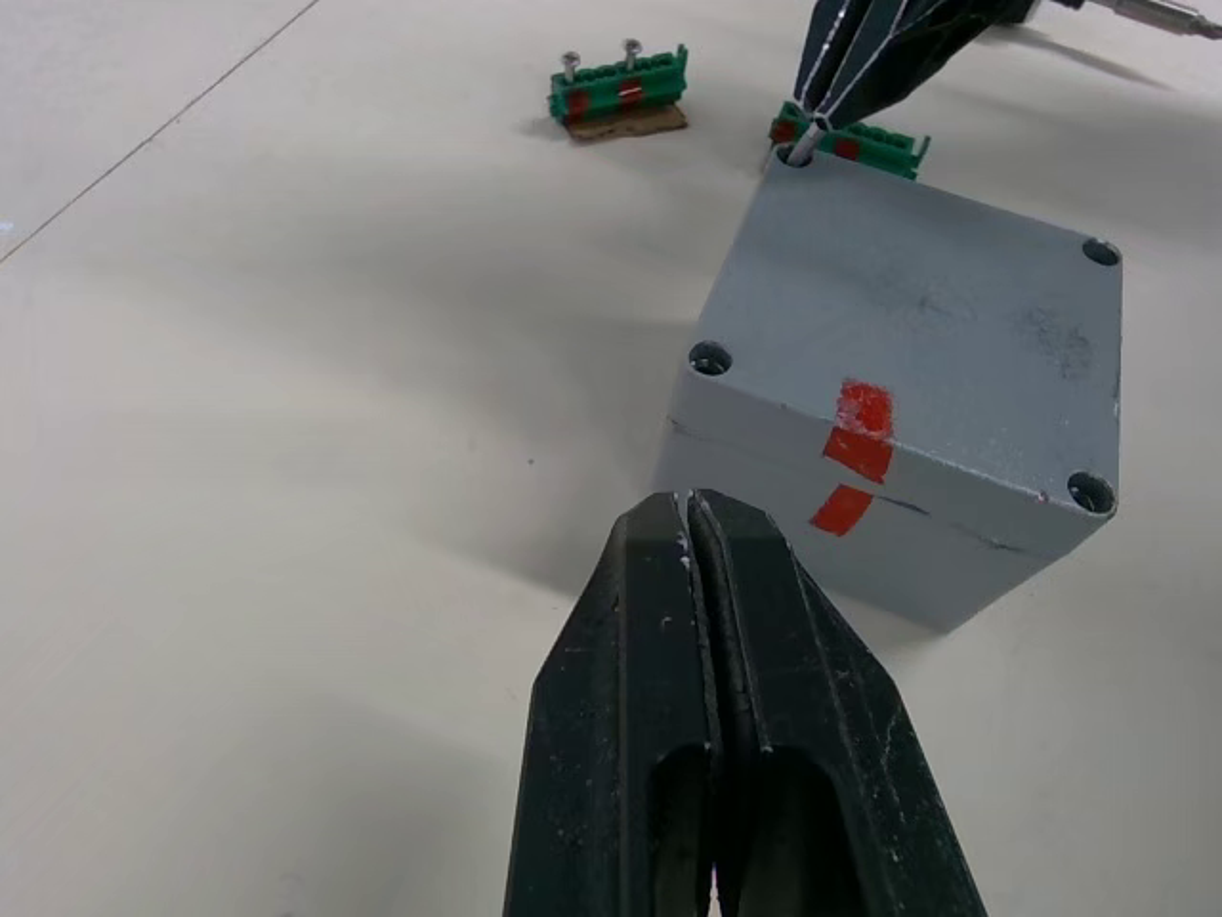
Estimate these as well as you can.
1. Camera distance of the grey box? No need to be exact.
Around 15 centimetres.
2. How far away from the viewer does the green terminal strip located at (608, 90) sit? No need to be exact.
Around 25 centimetres.
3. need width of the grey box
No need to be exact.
Around 8 centimetres.
